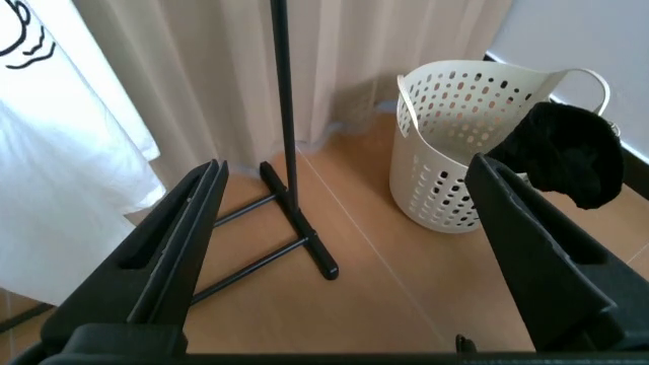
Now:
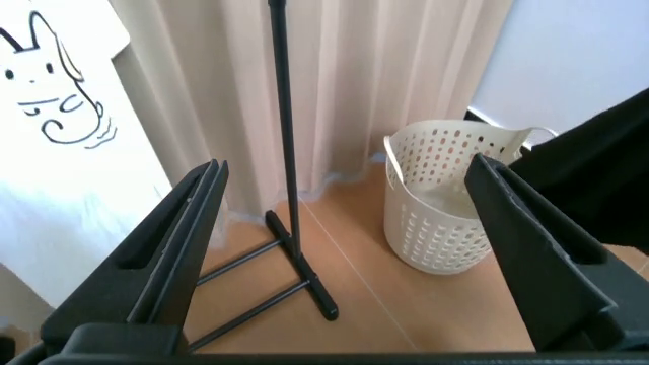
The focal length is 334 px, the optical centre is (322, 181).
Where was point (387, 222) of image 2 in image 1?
[394, 176]
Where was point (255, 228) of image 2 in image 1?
[248, 181]
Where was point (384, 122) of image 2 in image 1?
[395, 64]
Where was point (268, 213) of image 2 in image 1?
[262, 165]
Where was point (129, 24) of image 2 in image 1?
out of view
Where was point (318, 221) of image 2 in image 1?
[318, 174]
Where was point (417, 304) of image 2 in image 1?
[423, 264]
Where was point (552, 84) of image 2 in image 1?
[590, 21]
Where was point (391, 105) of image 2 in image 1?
[403, 44]
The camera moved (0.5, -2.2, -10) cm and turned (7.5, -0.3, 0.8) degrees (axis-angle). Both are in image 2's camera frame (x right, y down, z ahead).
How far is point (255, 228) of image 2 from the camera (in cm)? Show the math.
Same point in image 1: (248, 181)
Lens distortion: small
Without the rotation = (248, 181) rotated by (-7.5, 0.3, -0.8) degrees = (250, 226)
Parallax in x = 250 − 255 = -5 px, too small to triangulate
Depth ≈ 110.7 cm
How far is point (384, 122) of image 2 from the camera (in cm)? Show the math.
Same point in image 1: (395, 64)
Lens distortion: small
Without the rotation = (395, 64) rotated by (-7.5, 0.3, -0.8) degrees = (393, 110)
Parallax in y = 110 − 122 = -12 px
Pixels from centre = 110 − 181 = -71 px
Depth = (focal length × move down − pixels from centre × move ahead) / parallax = (334 × (-2.2) − (-71) × (-10)) / (-12) = (-734.8 − 710) / (-12) = -1444.8 / (-12) = 120.4 cm
